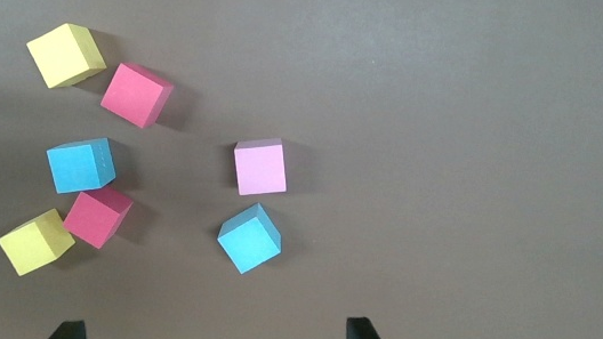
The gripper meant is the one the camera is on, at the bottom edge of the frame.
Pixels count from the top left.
> Compared with the jaws, is the purple block at [258, 159] on the left or the right? Tell me briefly.
The purple block at [258, 159]? right.
> How much up-down offset separates the purple block at [258, 159] from the TCP's approach line in the tool frame (cm)? Tell me briefly.
That's 2.1 cm up, gripper frame.
> how far ahead of the gripper tips is the purple block at [258, 159] along its axis
I need it in cm. Tell me briefly.
About 38.8 cm.
